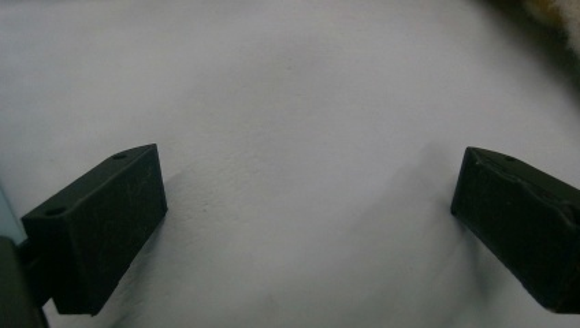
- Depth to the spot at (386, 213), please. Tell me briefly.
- About 9.7 centimetres.
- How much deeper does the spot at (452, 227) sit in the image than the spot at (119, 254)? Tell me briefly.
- 2.9 centimetres.
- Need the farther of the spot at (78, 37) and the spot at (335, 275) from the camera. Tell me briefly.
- The spot at (78, 37), by depth.
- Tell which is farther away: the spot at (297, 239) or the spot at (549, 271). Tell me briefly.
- The spot at (297, 239) is more distant.
